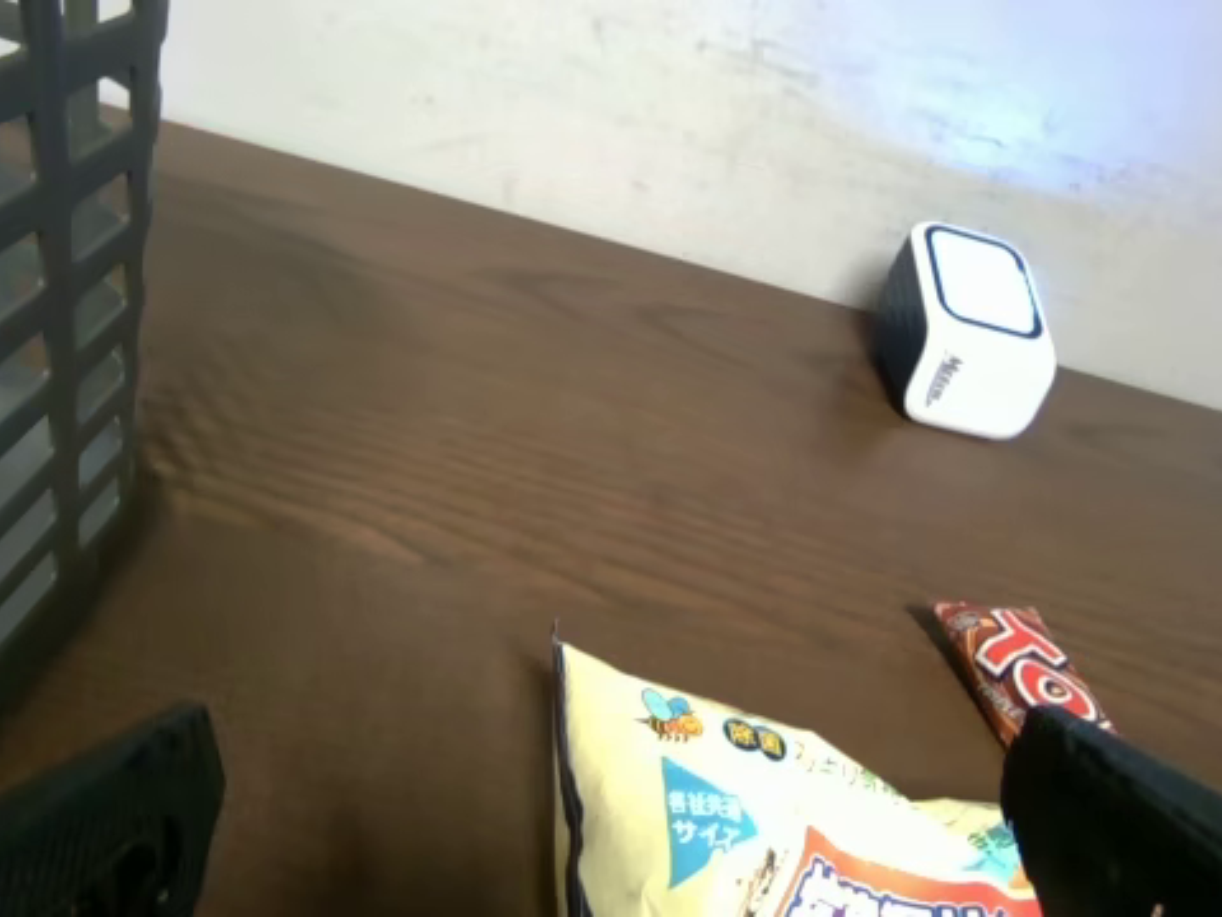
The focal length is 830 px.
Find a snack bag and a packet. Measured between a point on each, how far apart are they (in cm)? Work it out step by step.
Snack bag: at (721, 816), depth ≈ 20.0 cm
Packet: at (1022, 676), depth ≈ 32.2 cm
Difference across the image ≈ 13.5 cm
Depth difference = 32.2 - 20.0 = 12.2 cm
Straight-line distance = sqrt(difference across the image^2 + depth difference^2) = sqrt(13.5^2 + 12.2^2) = 18.2 cm
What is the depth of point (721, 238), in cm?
57.8
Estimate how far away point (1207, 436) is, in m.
0.607
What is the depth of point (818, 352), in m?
0.535
